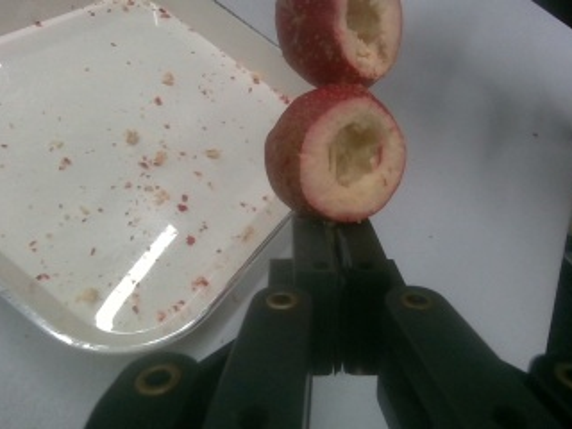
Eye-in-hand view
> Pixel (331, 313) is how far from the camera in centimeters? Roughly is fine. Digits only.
8
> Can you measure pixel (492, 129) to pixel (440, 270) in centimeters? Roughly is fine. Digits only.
12
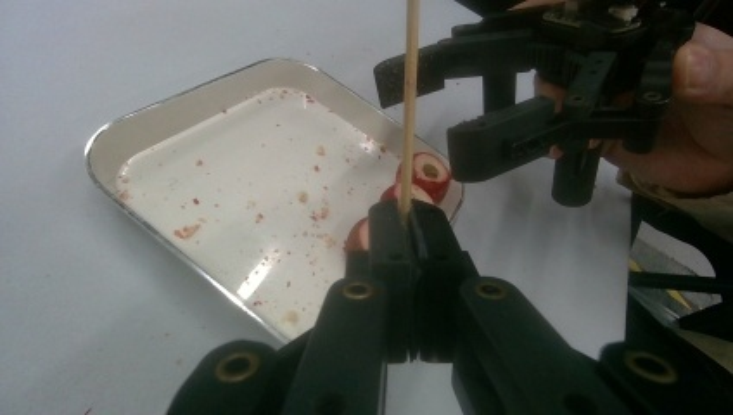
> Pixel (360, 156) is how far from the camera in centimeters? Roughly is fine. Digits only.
23
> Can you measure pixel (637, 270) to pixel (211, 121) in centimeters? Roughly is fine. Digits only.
154
